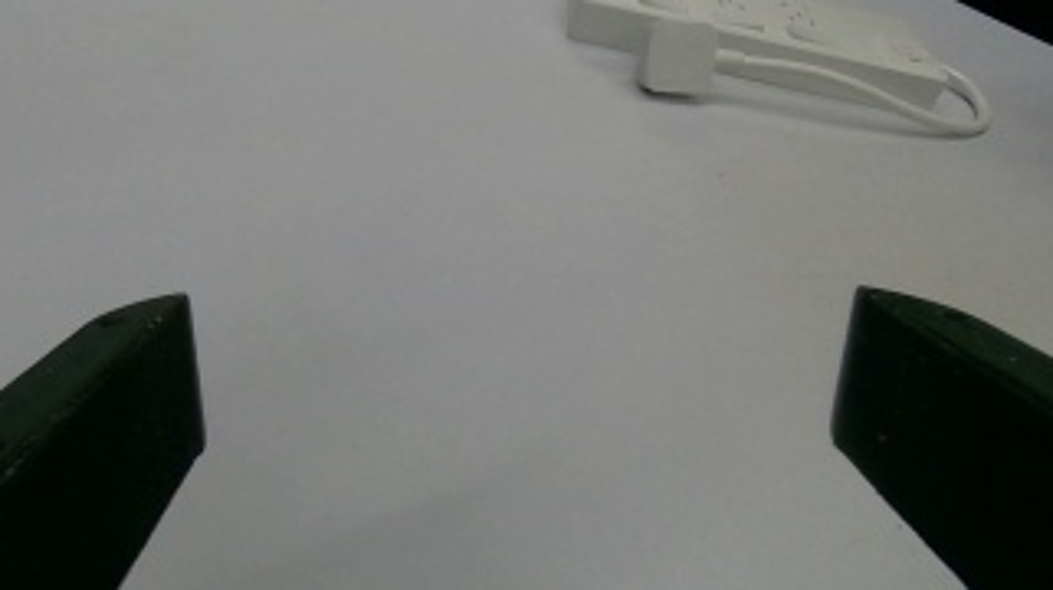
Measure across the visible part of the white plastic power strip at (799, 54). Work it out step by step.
True size ~ 21.6 cm
Opposite edges: (570, 2), (944, 88)
Size in pixels = sqrt((944 - 570)**2 + (88 - 2)**2) = 384 px
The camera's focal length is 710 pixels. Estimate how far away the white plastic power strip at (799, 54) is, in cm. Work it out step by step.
Distance from the camera = focal length * true size / size in pixels = 710 * 21.6 / 384 = 39.9 cm
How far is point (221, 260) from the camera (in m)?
0.240
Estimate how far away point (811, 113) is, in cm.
39.4
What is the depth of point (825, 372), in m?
0.244
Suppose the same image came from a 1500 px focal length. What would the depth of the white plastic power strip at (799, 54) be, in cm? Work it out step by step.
Distance from the camera = focal length * true size / size in pixels = 1500 * 21.6 / 384 = 84.4 cm
